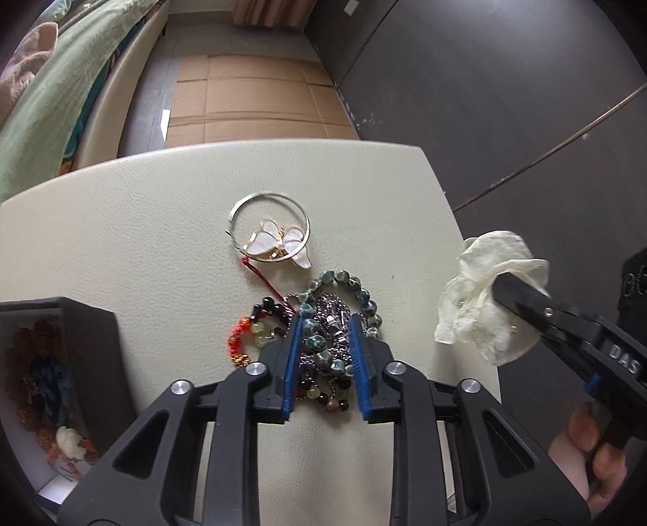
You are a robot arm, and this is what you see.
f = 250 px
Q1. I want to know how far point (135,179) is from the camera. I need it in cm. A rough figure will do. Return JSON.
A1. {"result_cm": 13}

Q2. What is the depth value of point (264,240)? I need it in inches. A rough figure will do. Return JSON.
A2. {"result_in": 6}

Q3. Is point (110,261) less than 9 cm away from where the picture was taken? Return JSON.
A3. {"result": false}

